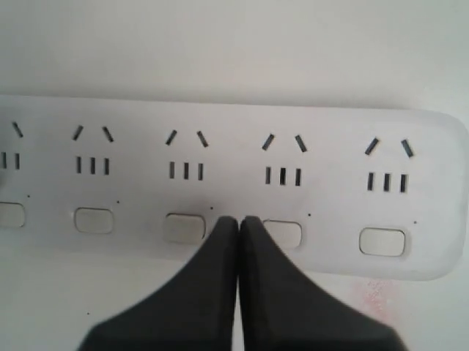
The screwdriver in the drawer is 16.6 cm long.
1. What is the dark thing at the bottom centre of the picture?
It is a dark, blurry, pointed shape that looks like the tip of the gripper.
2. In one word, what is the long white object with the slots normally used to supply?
Electricity.
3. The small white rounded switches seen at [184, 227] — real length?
around 0.019 m
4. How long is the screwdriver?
16.6 cm.
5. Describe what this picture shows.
A white power strip with a row of sockets and buttons lies on a pale surface, with a dark pointed shape in front of it.
